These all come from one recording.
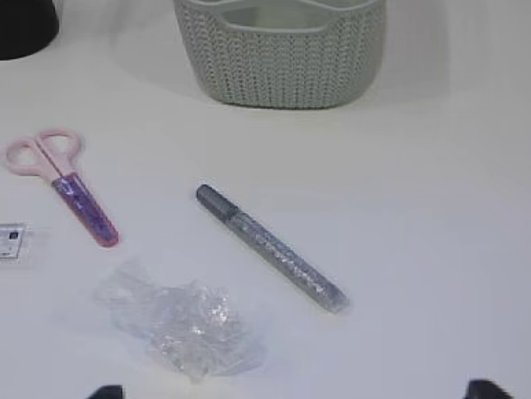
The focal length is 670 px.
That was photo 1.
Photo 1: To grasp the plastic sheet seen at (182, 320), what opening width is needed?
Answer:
Approximately 0.051 m
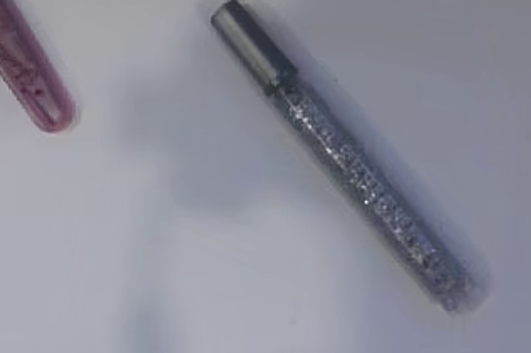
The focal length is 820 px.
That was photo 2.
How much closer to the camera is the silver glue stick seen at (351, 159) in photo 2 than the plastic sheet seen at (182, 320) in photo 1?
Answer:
0.127 m
